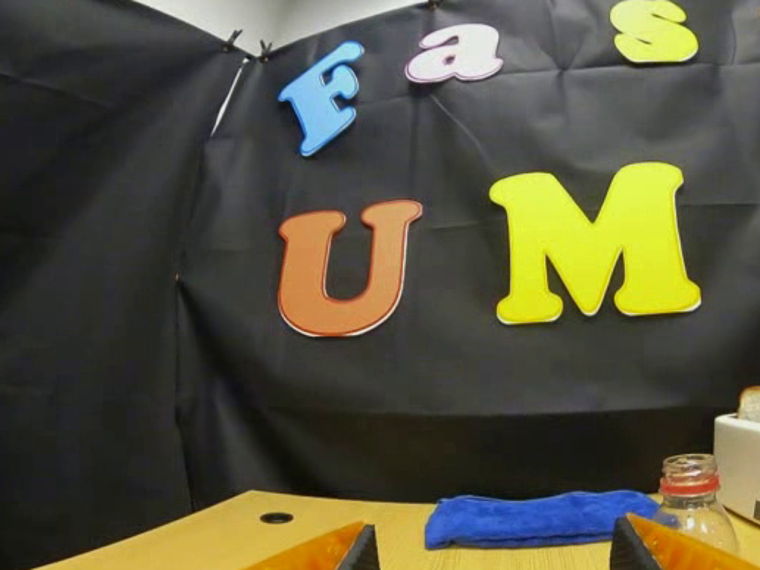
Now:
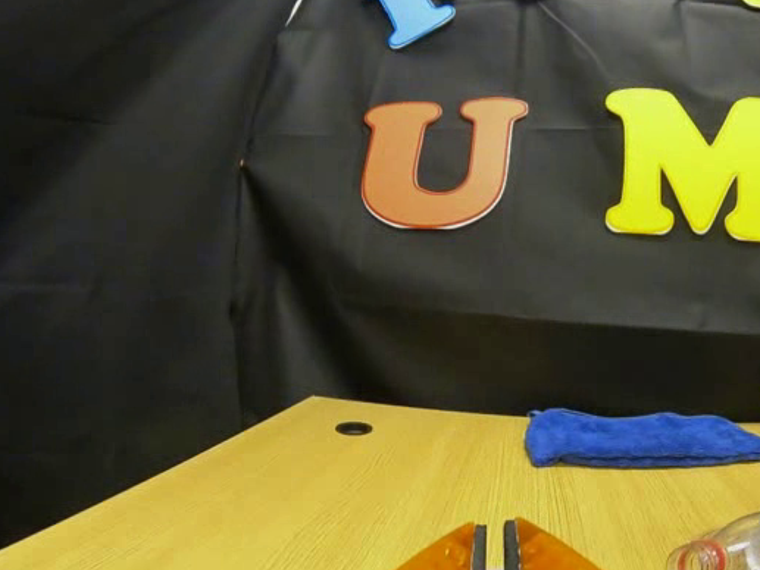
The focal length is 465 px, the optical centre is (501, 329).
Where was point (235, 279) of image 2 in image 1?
[179, 385]
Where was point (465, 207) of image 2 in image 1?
[368, 313]
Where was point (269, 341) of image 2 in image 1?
[213, 445]
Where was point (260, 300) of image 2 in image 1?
[202, 403]
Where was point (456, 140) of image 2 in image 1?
[358, 247]
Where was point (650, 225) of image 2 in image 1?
[540, 313]
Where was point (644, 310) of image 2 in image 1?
[540, 396]
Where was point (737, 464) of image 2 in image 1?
hidden
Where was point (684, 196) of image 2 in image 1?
[570, 279]
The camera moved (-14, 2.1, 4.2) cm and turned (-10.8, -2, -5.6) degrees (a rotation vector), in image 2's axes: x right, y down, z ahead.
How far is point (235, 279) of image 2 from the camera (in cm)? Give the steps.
Match in image 1: (179, 385)
Lens distortion: too large to triangulate
Depth by eye ≈ 79.4 cm
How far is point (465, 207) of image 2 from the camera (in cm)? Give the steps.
Match in image 1: (368, 313)
Lens distortion: too large to triangulate
Depth by eye ≈ 75.8 cm
